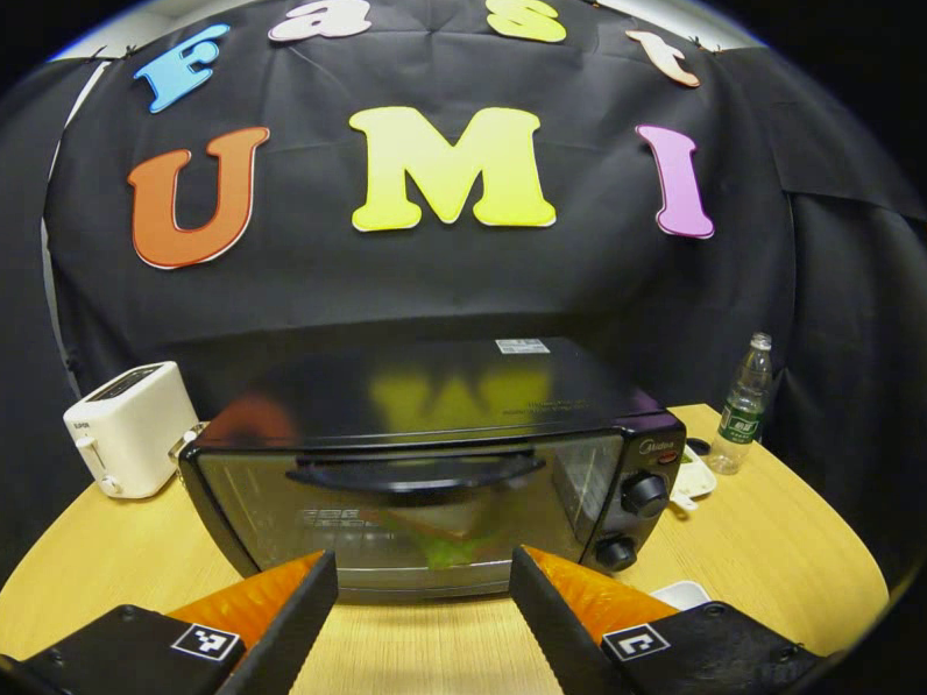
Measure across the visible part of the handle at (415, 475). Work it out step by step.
Real span ≈ 13.3 cm
Edge pixels: (295, 480), (537, 470)
Span in pixels = √((537 − 295)² + (480 − 470)²) = 242 px
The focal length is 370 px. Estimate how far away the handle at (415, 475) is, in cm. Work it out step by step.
Distance = focal length × real span ÷ span in pixels = 370 × 13.3 ÷ 242 = 20.3 cm
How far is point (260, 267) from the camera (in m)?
0.499
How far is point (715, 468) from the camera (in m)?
0.384
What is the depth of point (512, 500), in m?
0.213
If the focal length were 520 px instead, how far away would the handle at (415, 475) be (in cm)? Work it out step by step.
Distance = focal length × real span ÷ span in pixels = 520 × 13.3 ÷ 242 = 28.6 cm
